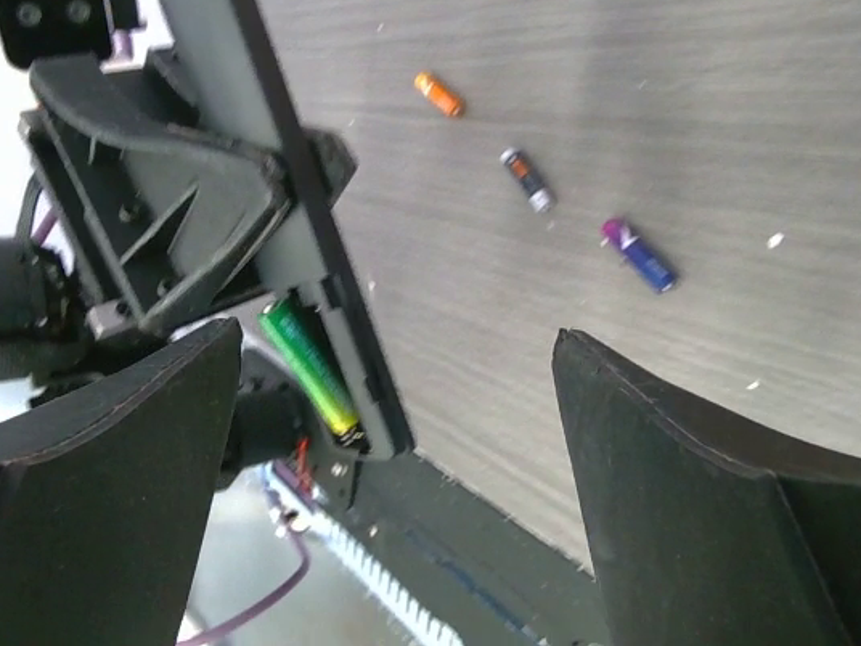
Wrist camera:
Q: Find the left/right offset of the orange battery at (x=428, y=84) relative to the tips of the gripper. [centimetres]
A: 1.5 cm right
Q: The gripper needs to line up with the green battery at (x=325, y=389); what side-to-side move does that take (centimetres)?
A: 2.1 cm left
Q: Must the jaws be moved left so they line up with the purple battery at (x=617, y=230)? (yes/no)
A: no
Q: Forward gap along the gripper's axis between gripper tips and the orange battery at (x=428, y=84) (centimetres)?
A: roughly 26.1 cm
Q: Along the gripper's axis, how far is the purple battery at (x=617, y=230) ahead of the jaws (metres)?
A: roughly 0.124 m
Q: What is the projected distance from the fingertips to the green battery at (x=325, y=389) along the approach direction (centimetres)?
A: roughly 0.7 cm
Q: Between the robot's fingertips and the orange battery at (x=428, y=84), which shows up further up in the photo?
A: the orange battery at (x=428, y=84)
